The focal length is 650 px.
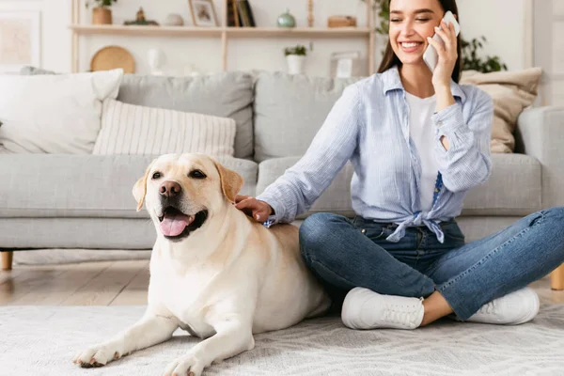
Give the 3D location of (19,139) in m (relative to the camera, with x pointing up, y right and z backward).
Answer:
(0.20, -1.10, -2.74)

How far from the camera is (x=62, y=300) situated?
2264 millimetres

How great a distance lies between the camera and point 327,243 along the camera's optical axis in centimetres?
163

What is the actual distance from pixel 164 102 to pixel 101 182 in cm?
76

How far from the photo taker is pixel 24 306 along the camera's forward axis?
203 centimetres

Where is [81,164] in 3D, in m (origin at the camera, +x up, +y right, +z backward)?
(0.09, -0.73, -2.36)

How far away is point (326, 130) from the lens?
1.86m

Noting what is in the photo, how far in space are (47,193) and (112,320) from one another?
682 millimetres

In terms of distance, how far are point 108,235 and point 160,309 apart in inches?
36.0

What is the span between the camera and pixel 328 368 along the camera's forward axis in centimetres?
131

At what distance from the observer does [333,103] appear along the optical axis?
2939 millimetres

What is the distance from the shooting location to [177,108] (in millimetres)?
2984

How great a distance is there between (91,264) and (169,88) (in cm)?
98

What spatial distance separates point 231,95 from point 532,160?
1365 mm

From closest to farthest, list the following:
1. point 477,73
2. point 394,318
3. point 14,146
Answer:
point 394,318 → point 14,146 → point 477,73

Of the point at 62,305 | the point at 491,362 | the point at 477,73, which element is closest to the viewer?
the point at 491,362

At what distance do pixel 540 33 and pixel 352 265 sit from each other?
3887 millimetres

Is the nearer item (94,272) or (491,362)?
(491,362)

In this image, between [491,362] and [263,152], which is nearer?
[491,362]

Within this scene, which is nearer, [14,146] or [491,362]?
[491,362]

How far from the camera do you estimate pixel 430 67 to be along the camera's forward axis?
5.78 ft

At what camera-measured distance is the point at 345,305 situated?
5.50 ft

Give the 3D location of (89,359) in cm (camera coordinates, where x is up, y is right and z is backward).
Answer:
(-34, -38, -130)
